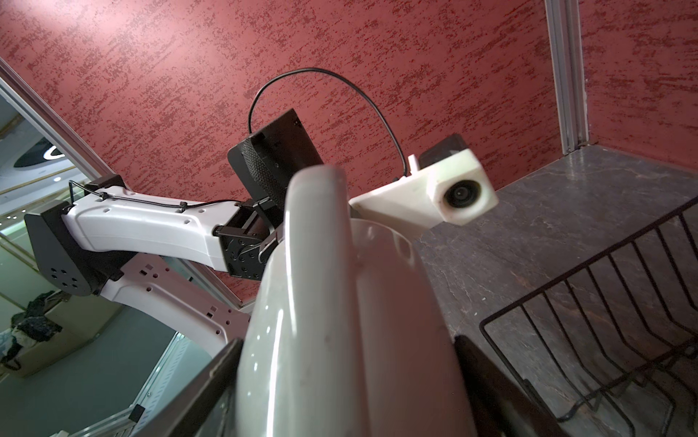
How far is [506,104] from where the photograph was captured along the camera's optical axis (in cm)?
56.5

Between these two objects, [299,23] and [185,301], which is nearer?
[185,301]

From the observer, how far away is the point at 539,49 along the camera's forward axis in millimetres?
520

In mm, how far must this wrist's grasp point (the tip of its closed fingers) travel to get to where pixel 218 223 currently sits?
203

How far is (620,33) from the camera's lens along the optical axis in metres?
0.420

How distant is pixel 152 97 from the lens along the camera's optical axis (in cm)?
53.0

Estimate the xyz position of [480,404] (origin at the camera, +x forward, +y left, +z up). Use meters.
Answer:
(0.074, -0.041, -0.054)

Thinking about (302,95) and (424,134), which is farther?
(424,134)

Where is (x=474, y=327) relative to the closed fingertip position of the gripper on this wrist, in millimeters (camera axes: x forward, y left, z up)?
(286, -203, -117)

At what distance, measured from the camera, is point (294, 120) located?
204 millimetres

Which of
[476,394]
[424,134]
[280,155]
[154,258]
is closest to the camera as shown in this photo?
[476,394]

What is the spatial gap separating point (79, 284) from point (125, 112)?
412mm

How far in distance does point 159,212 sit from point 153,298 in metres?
0.149

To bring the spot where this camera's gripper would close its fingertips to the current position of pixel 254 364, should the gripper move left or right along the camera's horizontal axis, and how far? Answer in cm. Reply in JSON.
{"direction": "left", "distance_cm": 2.4}

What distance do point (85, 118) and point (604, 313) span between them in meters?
0.987

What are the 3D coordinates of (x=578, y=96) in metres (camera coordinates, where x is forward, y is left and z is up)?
(0.538, -0.514, 0.238)

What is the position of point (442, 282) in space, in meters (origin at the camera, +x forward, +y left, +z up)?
(0.472, -0.188, -0.126)

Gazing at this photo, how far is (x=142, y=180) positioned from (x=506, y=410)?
2.552ft

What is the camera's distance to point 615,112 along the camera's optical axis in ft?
1.610

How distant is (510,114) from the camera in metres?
0.575

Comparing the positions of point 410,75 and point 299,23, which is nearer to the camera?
point 299,23

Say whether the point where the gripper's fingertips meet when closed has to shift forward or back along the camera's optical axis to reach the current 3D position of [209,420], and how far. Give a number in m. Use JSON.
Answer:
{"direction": "back", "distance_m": 0.028}

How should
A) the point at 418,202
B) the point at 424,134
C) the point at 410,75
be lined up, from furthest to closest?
the point at 424,134 → the point at 410,75 → the point at 418,202

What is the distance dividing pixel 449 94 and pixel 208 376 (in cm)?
62.4

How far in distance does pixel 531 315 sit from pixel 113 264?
57.4 cm

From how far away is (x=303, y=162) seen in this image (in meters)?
0.211

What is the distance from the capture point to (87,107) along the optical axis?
534 millimetres
